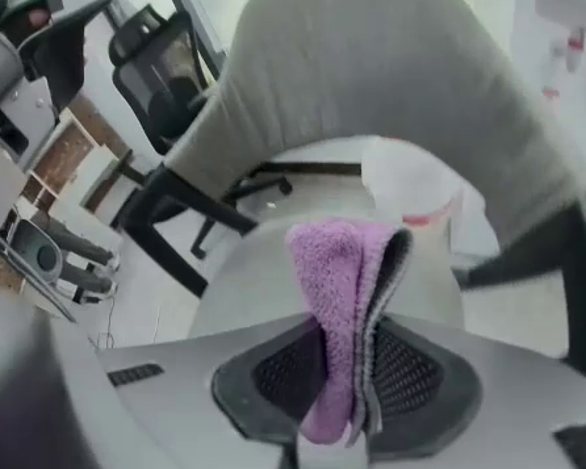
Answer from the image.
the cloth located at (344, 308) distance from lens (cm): 9
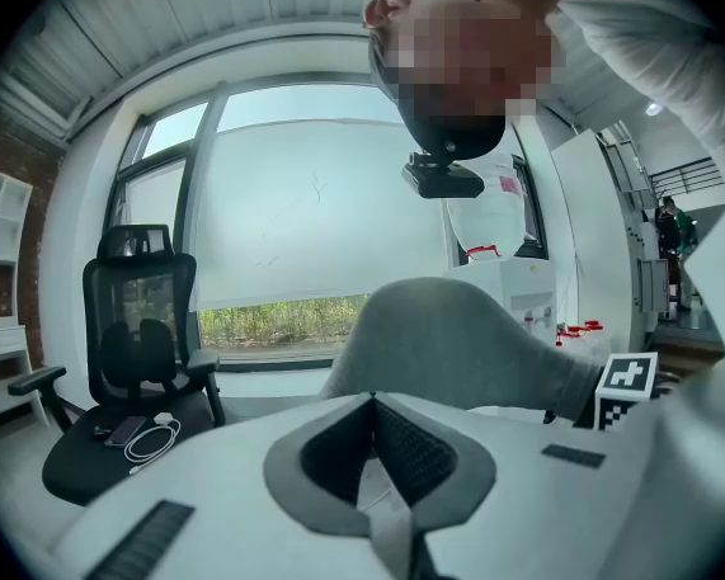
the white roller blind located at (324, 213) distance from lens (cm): 106
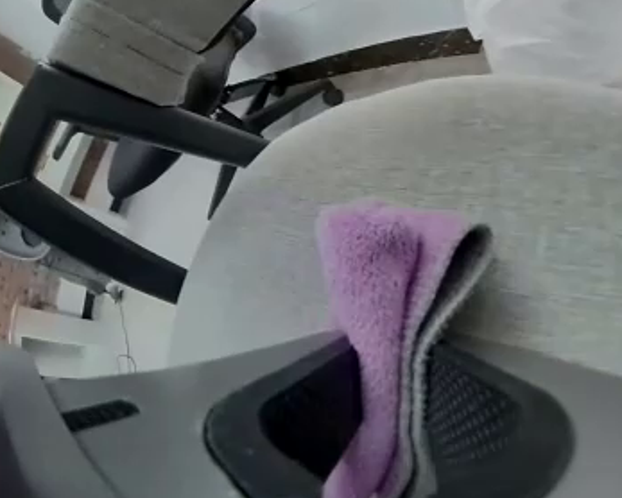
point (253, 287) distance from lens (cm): 19
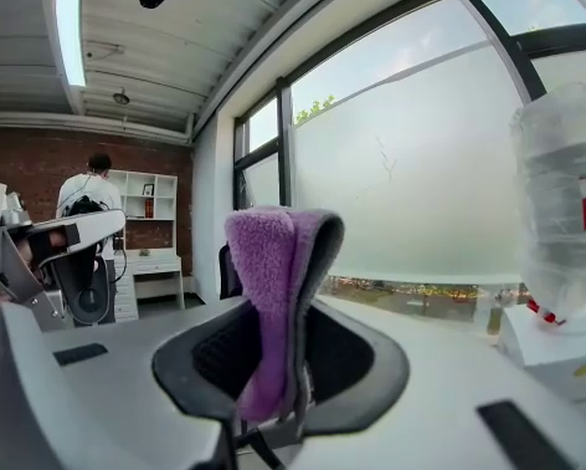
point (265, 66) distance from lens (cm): 126
